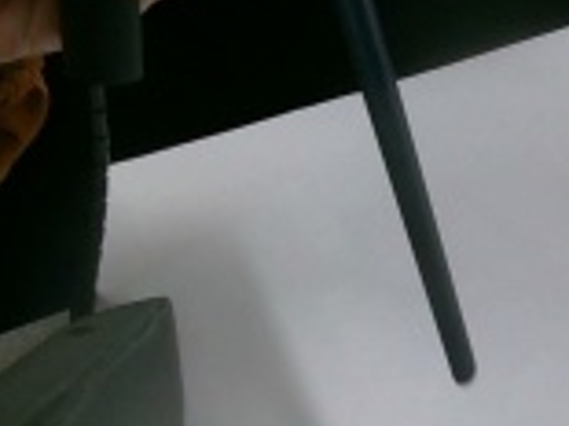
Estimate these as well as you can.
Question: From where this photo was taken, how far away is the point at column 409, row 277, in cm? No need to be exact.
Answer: Approx. 34 cm.

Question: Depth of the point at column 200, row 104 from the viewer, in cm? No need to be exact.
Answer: Approx. 96 cm.

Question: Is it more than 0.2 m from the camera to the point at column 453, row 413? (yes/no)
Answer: Yes.

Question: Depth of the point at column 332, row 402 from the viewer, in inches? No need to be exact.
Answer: Approx. 11 in.

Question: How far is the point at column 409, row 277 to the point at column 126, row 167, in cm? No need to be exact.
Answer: Approx. 28 cm.

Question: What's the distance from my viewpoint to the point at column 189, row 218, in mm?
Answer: Approx. 465 mm.

